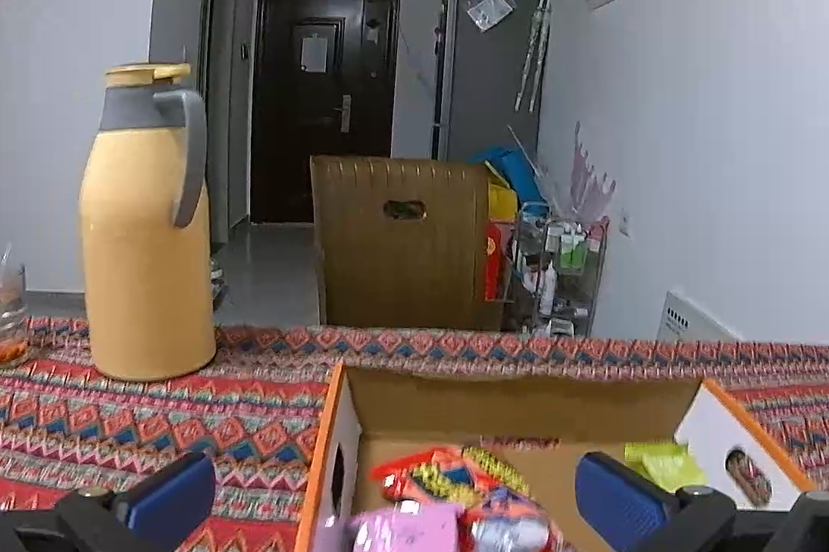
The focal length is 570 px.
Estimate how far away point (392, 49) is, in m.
4.340
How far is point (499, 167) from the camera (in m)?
2.723
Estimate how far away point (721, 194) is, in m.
1.283
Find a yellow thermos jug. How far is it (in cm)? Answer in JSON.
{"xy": [146, 244], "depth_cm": 48.9}
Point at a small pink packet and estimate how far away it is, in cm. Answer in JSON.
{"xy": [411, 538], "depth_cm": 31.0}
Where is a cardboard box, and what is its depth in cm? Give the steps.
Pixel: (398, 230)
Endpoints: (315, 240), (486, 245)
Span in the image = √((486 - 315)² + (245 - 240)²) = 171 px
Physical span ≈ 37.6 cm
Distance = focal length · physical span / span in the image = 570 · 37.6 / 171 = 125.3 cm
